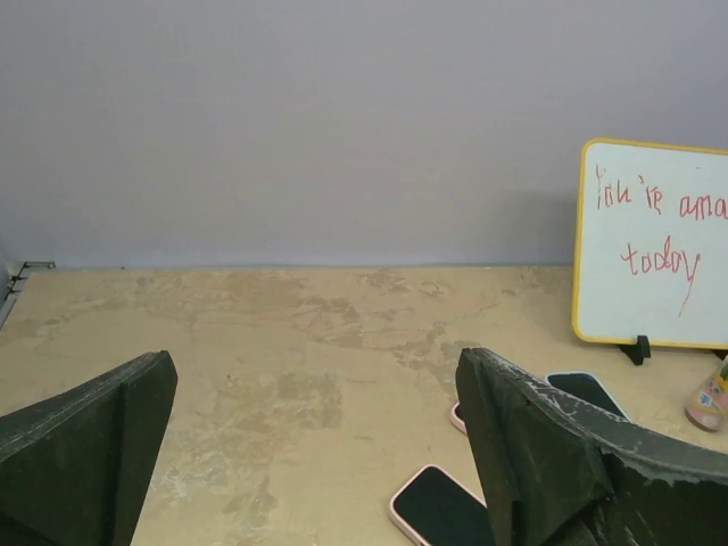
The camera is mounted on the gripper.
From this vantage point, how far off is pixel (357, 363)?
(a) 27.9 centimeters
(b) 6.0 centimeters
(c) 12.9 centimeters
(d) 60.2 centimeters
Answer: d
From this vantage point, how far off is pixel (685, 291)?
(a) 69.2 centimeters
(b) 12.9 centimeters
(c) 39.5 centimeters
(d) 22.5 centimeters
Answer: a
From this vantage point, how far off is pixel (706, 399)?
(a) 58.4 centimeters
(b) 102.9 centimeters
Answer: a
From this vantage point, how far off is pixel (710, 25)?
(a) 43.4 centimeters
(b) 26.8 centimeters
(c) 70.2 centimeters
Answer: c
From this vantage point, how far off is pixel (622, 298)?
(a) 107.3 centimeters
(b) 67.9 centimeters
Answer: b
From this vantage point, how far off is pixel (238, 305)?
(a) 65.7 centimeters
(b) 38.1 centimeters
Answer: a
